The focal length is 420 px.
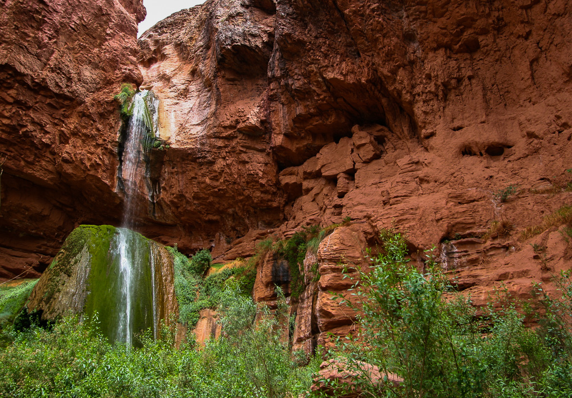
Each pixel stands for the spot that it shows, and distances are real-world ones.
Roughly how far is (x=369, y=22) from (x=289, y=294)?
10.5m

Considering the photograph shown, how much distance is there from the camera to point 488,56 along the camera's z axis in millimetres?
14070

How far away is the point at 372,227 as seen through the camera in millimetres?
13297

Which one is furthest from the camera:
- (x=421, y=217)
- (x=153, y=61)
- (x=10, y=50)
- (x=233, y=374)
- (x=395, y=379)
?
(x=153, y=61)

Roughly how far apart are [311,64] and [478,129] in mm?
7338

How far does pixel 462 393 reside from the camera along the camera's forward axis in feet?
16.5

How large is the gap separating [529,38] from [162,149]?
51.4 feet

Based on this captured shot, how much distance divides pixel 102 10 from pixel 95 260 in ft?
44.4

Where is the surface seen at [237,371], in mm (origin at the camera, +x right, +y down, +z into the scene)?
(-912, 3272, 7914)

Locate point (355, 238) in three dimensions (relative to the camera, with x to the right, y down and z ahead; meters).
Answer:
(2.17, 1.24, 12.97)

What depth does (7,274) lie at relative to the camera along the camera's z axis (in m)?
19.6

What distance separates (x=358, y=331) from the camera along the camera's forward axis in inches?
239

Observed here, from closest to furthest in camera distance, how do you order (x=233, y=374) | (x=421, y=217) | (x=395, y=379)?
1. (x=395, y=379)
2. (x=233, y=374)
3. (x=421, y=217)

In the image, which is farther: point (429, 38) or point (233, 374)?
point (429, 38)

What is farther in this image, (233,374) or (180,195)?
(180,195)

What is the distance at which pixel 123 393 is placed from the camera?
24.2ft

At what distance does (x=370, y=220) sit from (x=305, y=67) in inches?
307

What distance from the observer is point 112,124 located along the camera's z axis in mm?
19781

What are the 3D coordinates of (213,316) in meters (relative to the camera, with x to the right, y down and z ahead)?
(-2.73, 4.43, 15.77)

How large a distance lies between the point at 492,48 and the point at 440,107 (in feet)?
8.12

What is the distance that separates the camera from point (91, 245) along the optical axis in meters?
14.9

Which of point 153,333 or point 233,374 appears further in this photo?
point 153,333

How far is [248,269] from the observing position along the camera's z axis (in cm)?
1780
